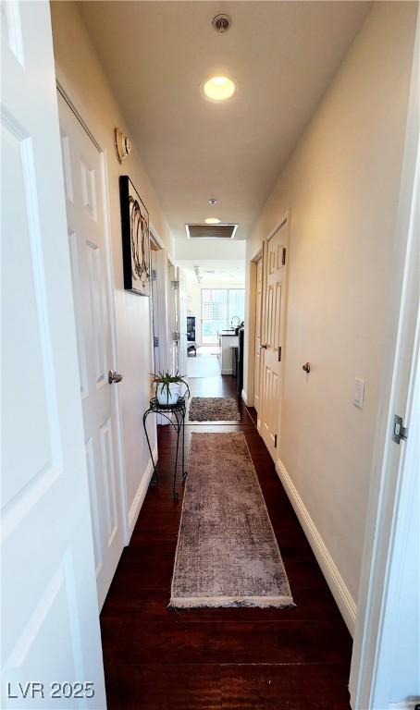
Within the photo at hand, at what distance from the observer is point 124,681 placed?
3.47ft

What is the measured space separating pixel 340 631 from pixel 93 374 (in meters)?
1.51

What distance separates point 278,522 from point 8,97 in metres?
2.18

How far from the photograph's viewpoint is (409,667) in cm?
89

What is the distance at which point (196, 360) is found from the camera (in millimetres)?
8180

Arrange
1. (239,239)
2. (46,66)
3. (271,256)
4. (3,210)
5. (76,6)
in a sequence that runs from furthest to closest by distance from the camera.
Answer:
1. (239,239)
2. (271,256)
3. (76,6)
4. (46,66)
5. (3,210)

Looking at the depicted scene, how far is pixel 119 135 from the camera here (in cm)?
150

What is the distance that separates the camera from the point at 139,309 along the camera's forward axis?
1990 mm

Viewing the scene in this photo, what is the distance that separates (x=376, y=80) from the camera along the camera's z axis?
105 cm

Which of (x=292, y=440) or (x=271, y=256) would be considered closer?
(x=292, y=440)

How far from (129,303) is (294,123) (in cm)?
146

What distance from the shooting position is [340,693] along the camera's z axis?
3.38ft

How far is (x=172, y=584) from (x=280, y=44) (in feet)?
8.16

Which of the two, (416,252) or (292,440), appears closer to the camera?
(416,252)

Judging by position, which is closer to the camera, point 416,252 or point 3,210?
point 3,210

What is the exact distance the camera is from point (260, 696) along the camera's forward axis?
1017 millimetres

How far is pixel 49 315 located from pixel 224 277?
9.94 meters

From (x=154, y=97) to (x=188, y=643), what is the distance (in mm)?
2544

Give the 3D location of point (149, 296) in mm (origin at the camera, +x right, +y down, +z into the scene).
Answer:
(-484, -469, 2305)

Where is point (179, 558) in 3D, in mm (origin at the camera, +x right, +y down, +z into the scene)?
(-164, 1111, 1571)

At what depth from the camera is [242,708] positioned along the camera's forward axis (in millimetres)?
985

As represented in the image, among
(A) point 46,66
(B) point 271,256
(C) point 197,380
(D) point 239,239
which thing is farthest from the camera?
(C) point 197,380

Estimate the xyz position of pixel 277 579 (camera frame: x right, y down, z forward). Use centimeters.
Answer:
(34, 113, 145)
